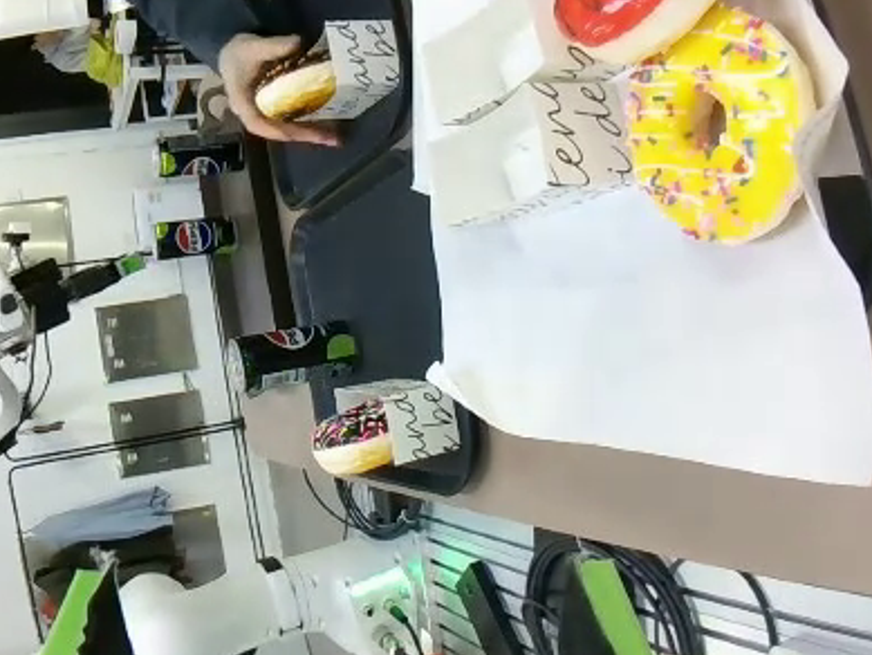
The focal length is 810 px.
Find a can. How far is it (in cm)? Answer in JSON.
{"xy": [285, 357], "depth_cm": 74.5}
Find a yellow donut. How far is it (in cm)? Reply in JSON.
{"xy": [729, 189], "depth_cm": 27.2}
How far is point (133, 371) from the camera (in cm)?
321.0
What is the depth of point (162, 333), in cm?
326.0
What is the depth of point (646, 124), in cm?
30.7
